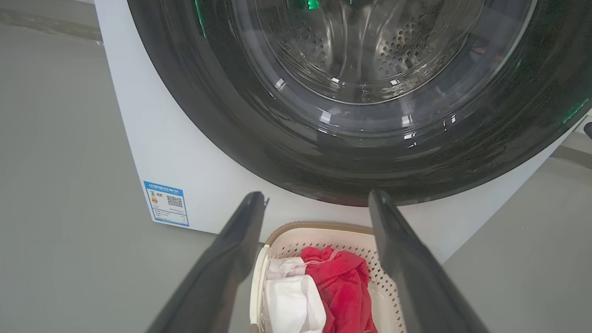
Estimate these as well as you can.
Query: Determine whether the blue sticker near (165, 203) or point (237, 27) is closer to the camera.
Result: point (237, 27)
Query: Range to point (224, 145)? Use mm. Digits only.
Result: 349
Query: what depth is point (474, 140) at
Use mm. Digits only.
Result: 294
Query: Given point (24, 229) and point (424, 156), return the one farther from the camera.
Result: point (24, 229)
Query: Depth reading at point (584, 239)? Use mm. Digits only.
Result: 733
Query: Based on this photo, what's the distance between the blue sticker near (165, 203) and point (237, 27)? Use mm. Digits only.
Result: 353
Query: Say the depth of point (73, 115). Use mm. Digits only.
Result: 712
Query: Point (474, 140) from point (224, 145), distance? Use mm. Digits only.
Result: 305
